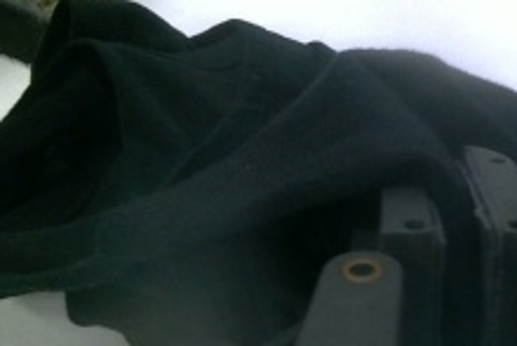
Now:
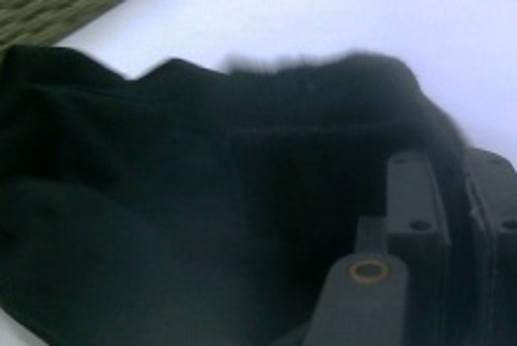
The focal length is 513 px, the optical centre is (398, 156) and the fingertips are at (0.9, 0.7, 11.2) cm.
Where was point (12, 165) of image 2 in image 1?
[63, 127]
